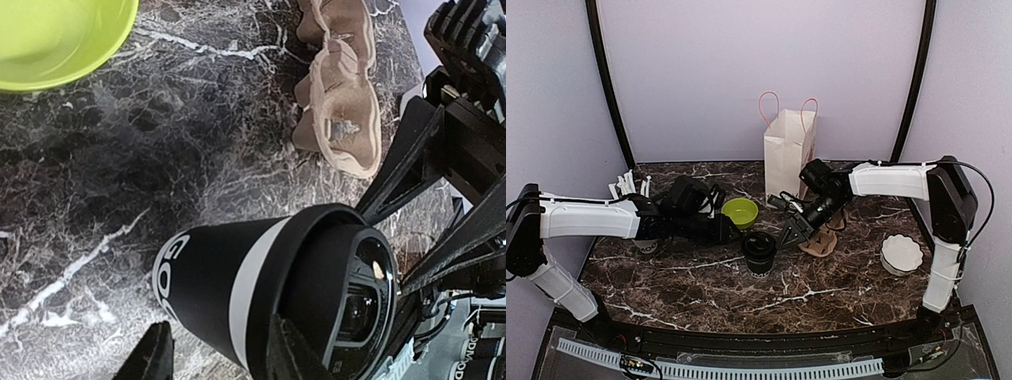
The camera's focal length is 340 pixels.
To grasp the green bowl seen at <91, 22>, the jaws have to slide left.
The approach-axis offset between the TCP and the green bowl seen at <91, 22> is 0.128 m.
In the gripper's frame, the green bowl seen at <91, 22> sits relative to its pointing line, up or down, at 0.083 m up.
